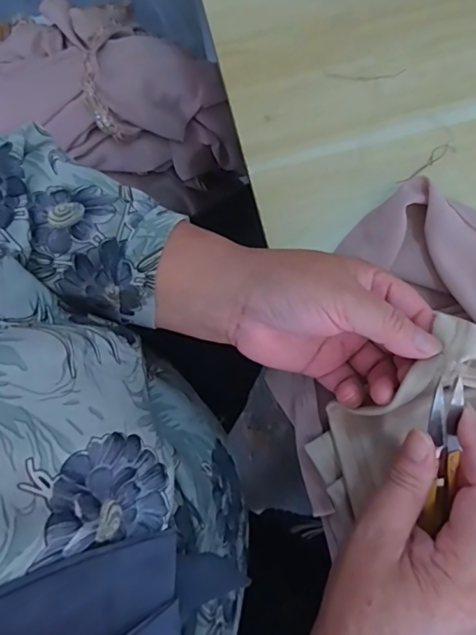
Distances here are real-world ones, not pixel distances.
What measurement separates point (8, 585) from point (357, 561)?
145mm

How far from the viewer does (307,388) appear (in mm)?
328

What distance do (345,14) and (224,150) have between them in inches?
8.98

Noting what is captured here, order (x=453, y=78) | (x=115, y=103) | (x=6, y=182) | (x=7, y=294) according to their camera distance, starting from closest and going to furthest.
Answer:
(x=7, y=294) < (x=6, y=182) < (x=453, y=78) < (x=115, y=103)

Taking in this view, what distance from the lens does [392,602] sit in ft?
0.745

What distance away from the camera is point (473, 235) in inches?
12.97

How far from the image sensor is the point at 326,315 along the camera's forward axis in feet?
0.805

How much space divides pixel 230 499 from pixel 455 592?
0.201 m

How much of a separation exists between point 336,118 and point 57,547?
331mm

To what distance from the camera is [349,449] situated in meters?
0.311

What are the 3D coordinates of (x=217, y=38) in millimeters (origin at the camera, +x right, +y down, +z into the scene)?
(-18, -243, 390)

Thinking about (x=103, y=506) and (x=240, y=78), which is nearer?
(x=103, y=506)

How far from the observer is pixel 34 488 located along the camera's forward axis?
218 mm

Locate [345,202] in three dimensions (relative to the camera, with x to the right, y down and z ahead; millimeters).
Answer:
(83, -89, 356)

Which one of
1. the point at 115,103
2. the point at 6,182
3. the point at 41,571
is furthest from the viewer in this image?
the point at 115,103

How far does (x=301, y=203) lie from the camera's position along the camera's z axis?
0.359 meters

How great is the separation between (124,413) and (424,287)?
212mm

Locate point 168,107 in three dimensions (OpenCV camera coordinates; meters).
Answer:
(-0.077, -0.236, 0.518)

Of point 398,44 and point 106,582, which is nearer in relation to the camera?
point 106,582

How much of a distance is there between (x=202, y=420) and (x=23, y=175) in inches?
8.77

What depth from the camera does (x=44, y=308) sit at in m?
0.291

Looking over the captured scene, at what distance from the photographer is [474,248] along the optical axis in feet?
1.069

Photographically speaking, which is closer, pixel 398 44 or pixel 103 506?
pixel 103 506
